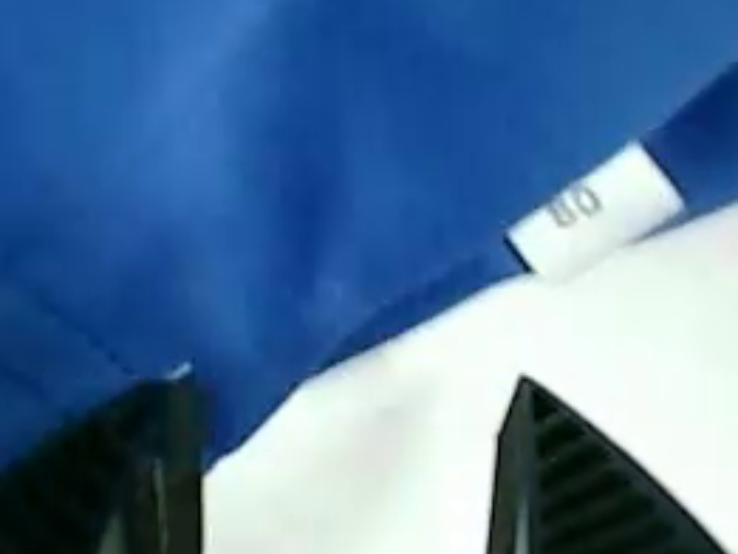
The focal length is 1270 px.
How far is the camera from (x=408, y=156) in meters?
0.12

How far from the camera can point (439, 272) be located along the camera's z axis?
0.13 m

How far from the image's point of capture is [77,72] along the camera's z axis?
4.53 inches

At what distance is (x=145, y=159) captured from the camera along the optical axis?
0.396 feet

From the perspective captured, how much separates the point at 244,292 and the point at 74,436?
23mm

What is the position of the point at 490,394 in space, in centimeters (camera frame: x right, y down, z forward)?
(1.4, 1.3, 14.9)

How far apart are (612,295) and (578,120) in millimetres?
28

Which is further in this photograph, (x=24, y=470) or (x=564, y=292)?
(x=564, y=292)

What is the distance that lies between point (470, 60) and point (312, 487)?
0.06 metres

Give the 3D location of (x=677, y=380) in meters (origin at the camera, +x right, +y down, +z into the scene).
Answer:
(0.036, 0.012, 0.152)

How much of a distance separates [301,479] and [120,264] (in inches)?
1.56

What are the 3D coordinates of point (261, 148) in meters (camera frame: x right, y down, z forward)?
(-0.010, -0.012, 0.122)

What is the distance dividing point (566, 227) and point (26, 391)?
0.06m

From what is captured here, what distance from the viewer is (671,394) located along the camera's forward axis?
153 millimetres

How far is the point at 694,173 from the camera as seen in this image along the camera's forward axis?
131 mm

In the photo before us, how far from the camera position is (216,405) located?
0.14 m

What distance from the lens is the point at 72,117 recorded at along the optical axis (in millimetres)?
117

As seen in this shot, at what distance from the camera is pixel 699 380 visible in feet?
0.50

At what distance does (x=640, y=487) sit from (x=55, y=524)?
0.05 meters
